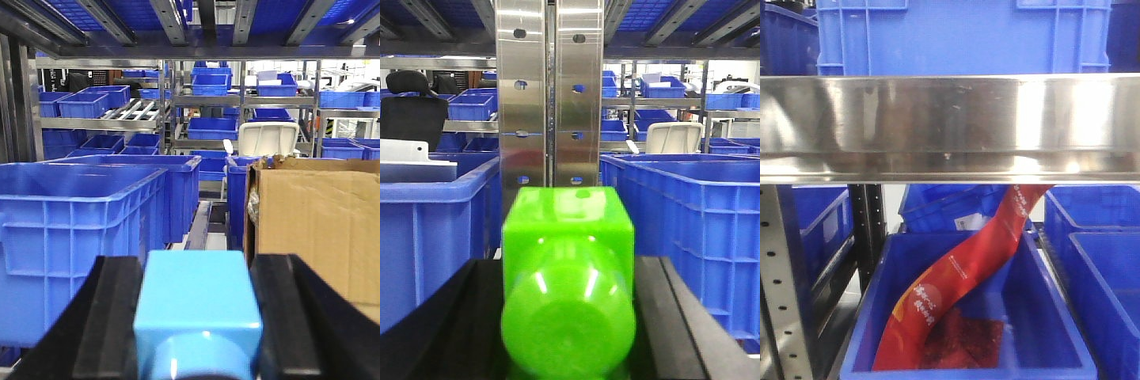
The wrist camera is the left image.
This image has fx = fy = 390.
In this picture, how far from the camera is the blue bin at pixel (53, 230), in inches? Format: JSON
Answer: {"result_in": 15.8}
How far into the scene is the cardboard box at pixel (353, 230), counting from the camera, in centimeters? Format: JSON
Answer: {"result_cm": 47.8}
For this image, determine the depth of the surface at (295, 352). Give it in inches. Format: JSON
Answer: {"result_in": 3.1}
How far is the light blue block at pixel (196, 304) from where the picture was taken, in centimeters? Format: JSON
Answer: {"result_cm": 9.4}
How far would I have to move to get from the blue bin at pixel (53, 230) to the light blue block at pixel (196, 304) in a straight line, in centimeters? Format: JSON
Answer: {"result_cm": 33.8}
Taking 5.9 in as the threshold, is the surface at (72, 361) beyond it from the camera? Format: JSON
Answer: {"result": false}
